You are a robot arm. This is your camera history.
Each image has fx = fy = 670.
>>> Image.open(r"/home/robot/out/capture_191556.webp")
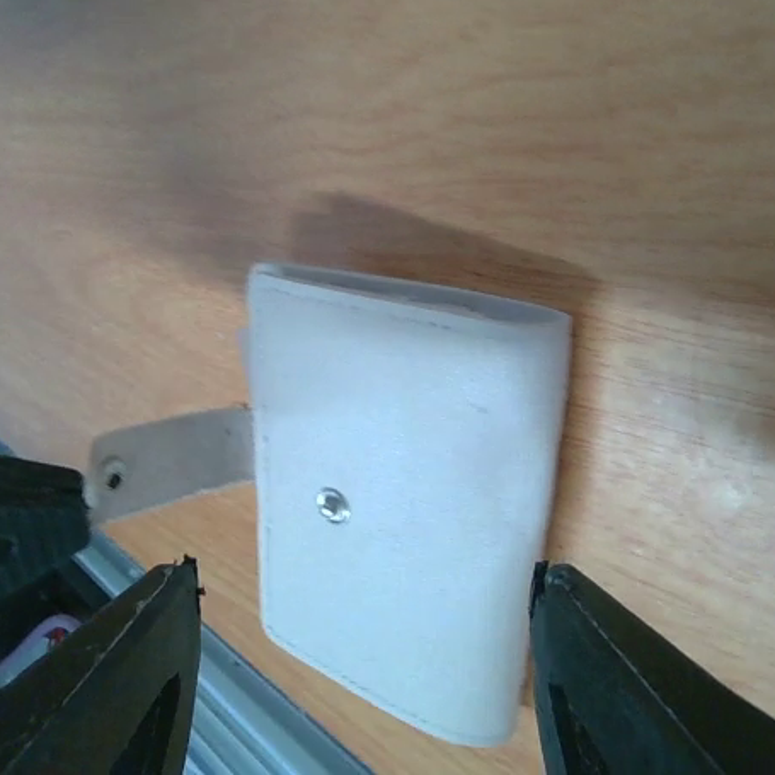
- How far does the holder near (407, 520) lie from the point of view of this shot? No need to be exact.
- about 15 cm
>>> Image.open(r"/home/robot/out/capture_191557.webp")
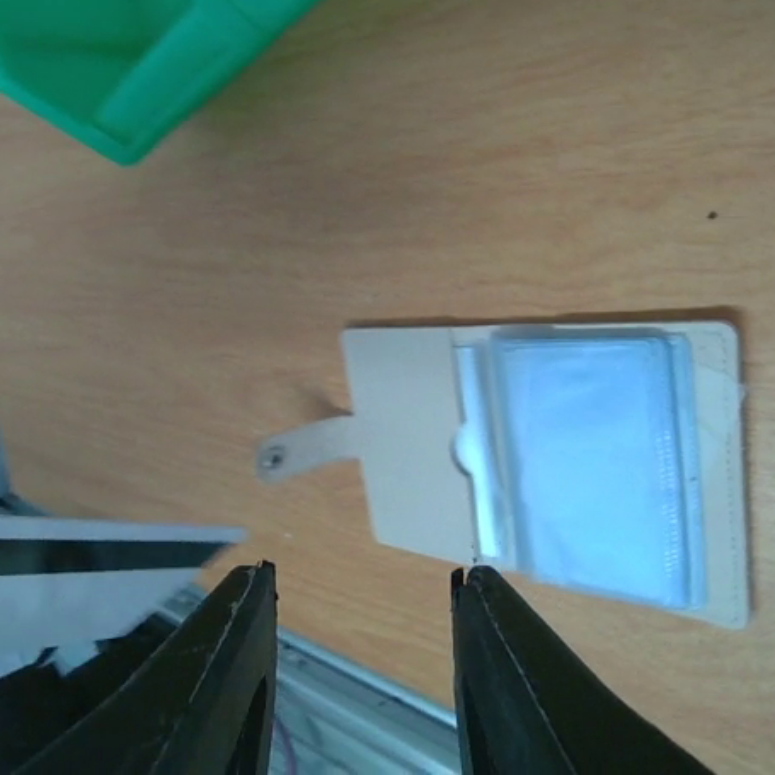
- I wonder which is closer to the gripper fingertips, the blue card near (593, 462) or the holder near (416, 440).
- the blue card
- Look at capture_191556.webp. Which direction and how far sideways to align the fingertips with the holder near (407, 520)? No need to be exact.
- right: 1 cm
